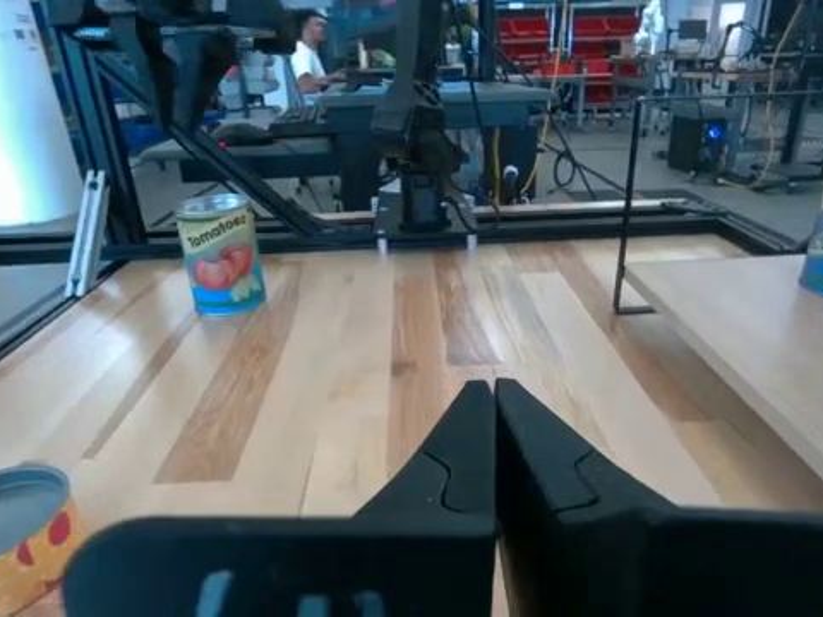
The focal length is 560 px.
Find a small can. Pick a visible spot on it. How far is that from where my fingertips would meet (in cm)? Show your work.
Where the fingertips would meet: at (485, 406), depth ≈ 10.9 cm
Small can: at (215, 220), depth ≈ 48.6 cm
Forward = object depth - fingertip depth = 48.6 - 10.9 = 37.7 cm
Right of the fingertips ≈ -20.0 cm
Down from the fingertips ≈ -9.8 cm
Distance = √(forward² + right² + down²) = √(37.7² + (-20.0)² + (-9.8)²) = 43.8 cm
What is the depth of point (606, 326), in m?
0.477
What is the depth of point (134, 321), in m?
0.514
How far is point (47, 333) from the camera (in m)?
0.497
